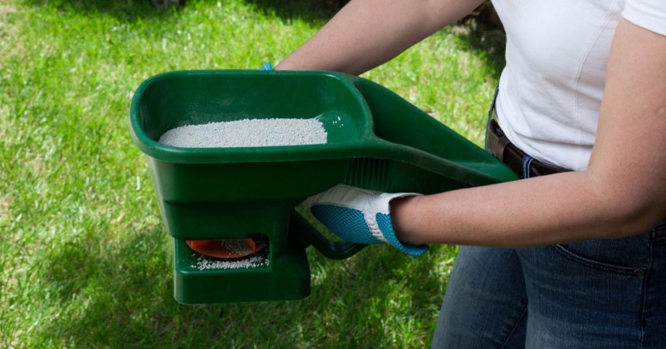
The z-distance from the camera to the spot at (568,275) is 124 cm.
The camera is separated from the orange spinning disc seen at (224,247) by 122 cm.
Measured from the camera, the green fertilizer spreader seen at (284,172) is 110 cm away.
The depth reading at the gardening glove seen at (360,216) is 115 cm.
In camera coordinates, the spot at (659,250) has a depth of 118 cm.
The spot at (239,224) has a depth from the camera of 114 cm.
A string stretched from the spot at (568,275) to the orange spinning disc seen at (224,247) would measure 37 cm.
